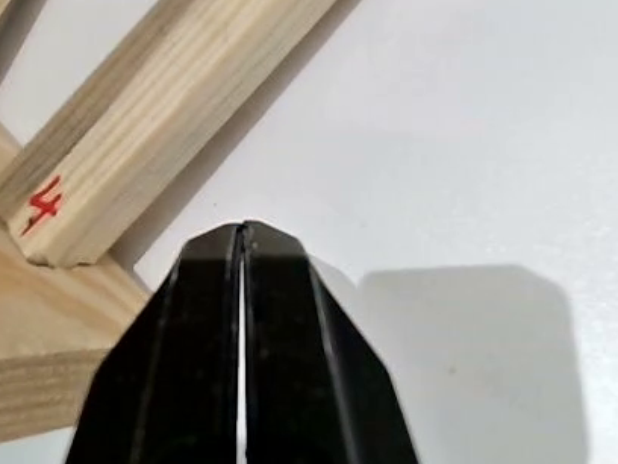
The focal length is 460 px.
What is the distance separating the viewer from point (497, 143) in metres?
0.110

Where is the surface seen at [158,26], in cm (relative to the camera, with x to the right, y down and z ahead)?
(-4.1, -5.6, 11.9)

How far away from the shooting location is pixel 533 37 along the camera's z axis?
112mm

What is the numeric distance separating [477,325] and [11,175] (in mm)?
130

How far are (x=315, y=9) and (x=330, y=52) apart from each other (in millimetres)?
15

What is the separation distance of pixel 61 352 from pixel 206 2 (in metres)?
0.090

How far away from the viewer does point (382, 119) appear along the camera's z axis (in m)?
0.119

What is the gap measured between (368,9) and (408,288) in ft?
0.249

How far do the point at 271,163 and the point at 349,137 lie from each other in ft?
0.073

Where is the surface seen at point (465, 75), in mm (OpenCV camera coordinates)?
(37, -38, 115)

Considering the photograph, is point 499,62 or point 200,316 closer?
point 200,316

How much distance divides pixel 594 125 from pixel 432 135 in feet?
0.102

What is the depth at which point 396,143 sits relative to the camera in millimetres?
117

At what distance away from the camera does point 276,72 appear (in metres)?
0.134

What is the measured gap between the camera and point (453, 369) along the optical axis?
0.340 feet

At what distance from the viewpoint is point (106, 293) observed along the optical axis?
12.0 cm

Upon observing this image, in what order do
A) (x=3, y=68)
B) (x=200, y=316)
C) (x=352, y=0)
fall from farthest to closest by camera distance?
(x=3, y=68)
(x=352, y=0)
(x=200, y=316)

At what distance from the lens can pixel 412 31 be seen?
121 millimetres

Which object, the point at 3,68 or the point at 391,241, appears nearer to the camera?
the point at 391,241

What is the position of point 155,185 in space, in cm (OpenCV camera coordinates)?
(-4.1, -1.2, 11.6)

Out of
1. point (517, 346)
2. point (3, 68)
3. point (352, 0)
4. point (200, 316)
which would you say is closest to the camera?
point (200, 316)

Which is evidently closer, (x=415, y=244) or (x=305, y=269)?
(x=305, y=269)

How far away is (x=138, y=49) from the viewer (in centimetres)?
12.0
